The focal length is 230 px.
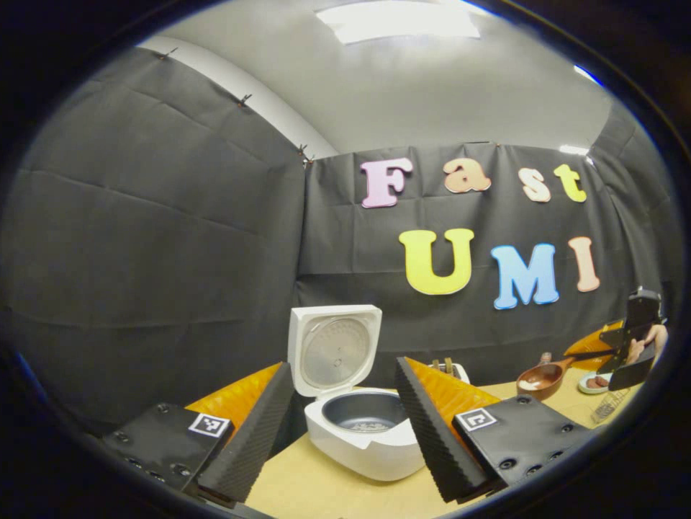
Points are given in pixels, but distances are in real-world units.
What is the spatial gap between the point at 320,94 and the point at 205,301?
2.813 meters

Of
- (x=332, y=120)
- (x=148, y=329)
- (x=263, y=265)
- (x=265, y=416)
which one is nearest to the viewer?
(x=265, y=416)

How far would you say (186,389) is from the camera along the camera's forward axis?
0.542m

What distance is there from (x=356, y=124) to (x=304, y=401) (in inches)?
132.84

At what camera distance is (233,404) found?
0.082 metres

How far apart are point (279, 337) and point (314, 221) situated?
75.0 centimetres

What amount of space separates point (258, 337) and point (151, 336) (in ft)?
1.678

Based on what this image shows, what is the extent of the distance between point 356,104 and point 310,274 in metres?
2.505

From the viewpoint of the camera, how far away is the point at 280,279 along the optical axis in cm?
112.6

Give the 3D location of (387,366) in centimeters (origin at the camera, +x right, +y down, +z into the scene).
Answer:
(20.0, 56.3, 95.1)

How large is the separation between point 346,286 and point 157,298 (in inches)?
32.46

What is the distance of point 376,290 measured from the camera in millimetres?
1054

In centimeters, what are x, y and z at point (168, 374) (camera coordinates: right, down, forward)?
(-58.0, 42.9, 49.7)

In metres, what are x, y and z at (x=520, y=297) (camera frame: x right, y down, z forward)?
(0.809, 0.192, 0.819)

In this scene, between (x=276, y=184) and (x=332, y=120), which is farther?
(x=332, y=120)

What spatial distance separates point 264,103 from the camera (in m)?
1.875

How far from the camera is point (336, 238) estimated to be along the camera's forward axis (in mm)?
1216

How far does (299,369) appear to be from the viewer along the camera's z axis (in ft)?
1.497

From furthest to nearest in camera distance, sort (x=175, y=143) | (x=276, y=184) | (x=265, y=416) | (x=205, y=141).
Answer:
(x=276, y=184)
(x=205, y=141)
(x=175, y=143)
(x=265, y=416)

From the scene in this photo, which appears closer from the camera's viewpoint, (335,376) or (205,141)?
(335,376)

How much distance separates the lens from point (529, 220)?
0.854m

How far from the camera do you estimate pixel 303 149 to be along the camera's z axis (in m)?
1.478

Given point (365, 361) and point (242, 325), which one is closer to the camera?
point (365, 361)
